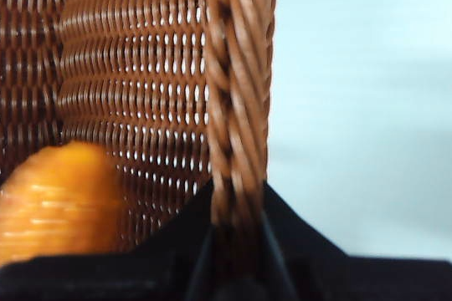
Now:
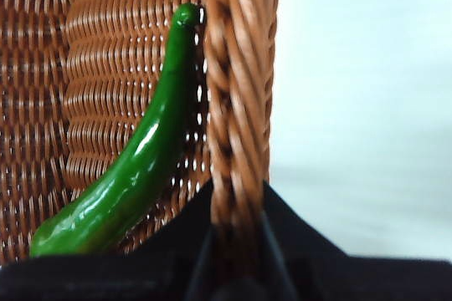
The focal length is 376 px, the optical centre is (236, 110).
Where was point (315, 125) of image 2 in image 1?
[351, 94]
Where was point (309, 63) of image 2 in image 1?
[348, 25]
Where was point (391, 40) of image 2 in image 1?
[446, 8]
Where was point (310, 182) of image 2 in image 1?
[342, 154]
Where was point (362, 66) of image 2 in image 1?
[411, 34]
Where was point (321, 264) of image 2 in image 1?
on the gripper
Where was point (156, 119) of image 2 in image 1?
moved
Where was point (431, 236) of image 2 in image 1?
out of view
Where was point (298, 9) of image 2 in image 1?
out of view
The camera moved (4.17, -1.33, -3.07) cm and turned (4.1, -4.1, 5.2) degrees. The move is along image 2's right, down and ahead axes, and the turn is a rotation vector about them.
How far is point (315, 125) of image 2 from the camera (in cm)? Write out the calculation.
In image 1: (351, 94)
Lens distortion: small
Corrected for the turn = (351, 94) rotated by (-4.1, 4.1, -5.2) degrees = (380, 109)
Shift in x = 380 - 315 = 65 px
Pixels from centre = 380 - 236 = 144 px
Depth = (focal length * move right - pixels from centre * move ahead) / shift = (376 * 4.17 - 144 * (-3.07)) / 65 = (1567.92 - (-442.08)) / 65 = 2010 / 65 = 30.9 cm
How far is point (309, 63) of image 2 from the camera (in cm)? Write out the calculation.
In image 1: (348, 25)
Lens distortion: small
Corrected for the turn = (348, 25) rotated by (-4.1, 4.1, -5.2) degrees = (369, 40)
Shift in x = 369 - 309 = 60 px
Pixels from centre = 369 - 236 = 133 px
Depth = (focal length * move right - pixels from centre * move ahead) / shift = (376 * 4.17 - 133 * (-3.07)) / 60 = (1567.92 - (-408.31)) / 60 = 1976.23 / 60 = 32.9 cm
